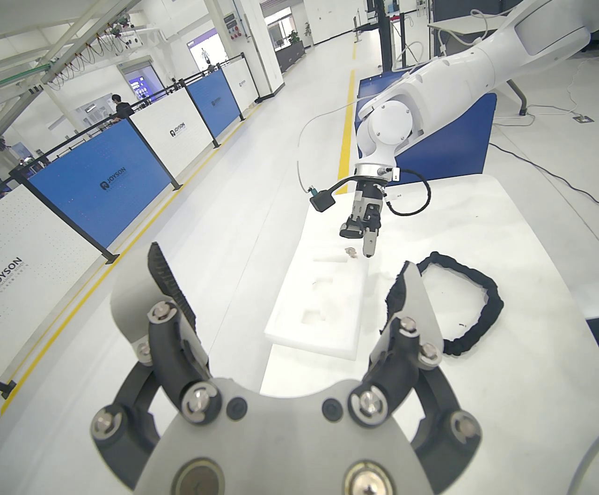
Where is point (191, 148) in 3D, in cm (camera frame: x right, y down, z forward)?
(-161.0, -174.9, 373.4)

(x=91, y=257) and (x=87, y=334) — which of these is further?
(x=91, y=257)

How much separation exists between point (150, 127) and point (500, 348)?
13.353ft

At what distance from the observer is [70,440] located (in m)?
1.141

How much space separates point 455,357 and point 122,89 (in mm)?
7620

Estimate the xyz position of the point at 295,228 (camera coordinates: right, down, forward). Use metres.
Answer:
(0.074, -0.184, 1.787)

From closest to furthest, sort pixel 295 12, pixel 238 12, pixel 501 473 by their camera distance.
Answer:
1. pixel 501 473
2. pixel 238 12
3. pixel 295 12

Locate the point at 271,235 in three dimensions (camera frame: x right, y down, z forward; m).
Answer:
(-0.126, -0.136, 1.833)

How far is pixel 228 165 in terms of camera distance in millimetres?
3324

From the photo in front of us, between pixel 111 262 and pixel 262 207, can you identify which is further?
pixel 111 262

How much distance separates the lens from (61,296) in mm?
2264

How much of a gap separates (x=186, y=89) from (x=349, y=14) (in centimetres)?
516.0

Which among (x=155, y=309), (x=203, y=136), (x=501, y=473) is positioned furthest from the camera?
(x=203, y=136)

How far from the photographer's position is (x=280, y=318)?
522 mm

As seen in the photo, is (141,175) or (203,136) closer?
(141,175)

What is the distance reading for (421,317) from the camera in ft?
0.307

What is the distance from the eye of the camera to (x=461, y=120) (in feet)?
2.109

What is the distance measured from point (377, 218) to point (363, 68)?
5655 millimetres

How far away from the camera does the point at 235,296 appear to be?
4.910 feet

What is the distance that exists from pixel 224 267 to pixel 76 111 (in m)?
5.642

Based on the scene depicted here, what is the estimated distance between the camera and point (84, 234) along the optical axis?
97.74 inches

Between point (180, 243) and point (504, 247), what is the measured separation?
2.368 metres

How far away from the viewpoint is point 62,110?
4.143 meters
